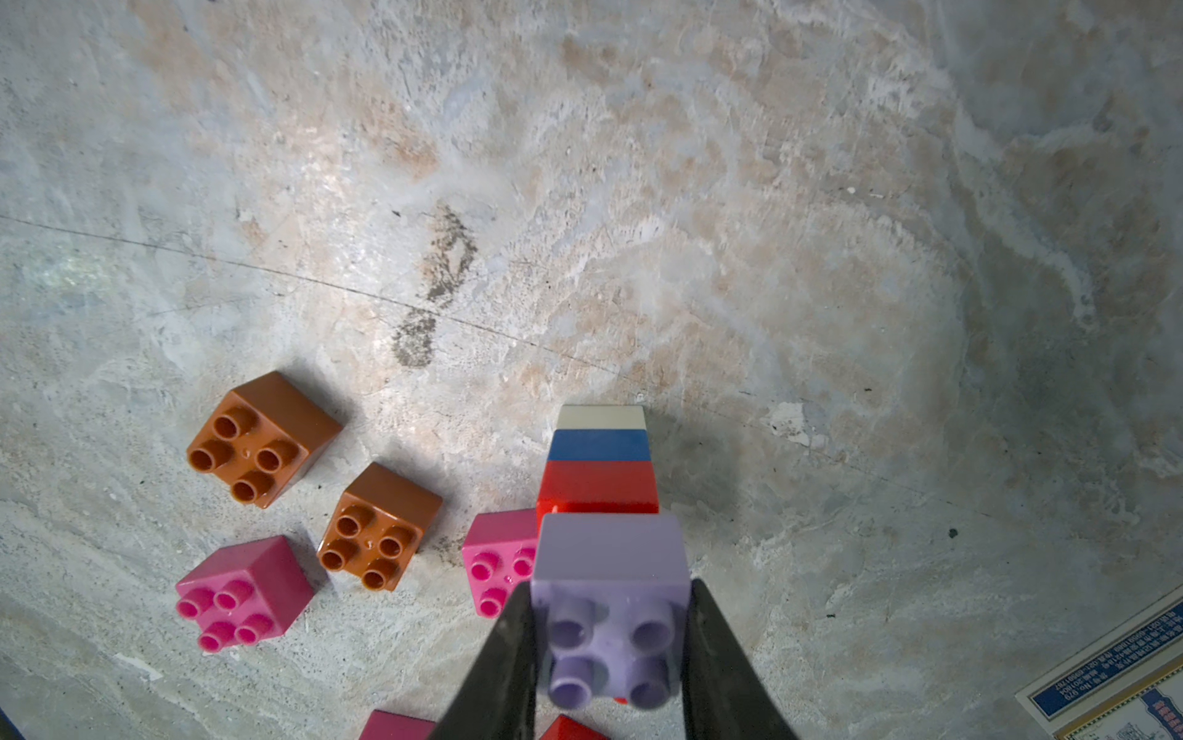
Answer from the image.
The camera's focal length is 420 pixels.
By the rule that equal-sized things look smaller with distance, which of two equal-sized objects at these positions would seem smallest, the lilac square lego brick at column 610, row 589 or the blue brick at column 610, row 445?
=> the blue brick
After applying np.flipud to the image, which would appear higher, the blue brick at column 610, row 445 or the lilac square lego brick at column 610, row 589?
=> the lilac square lego brick
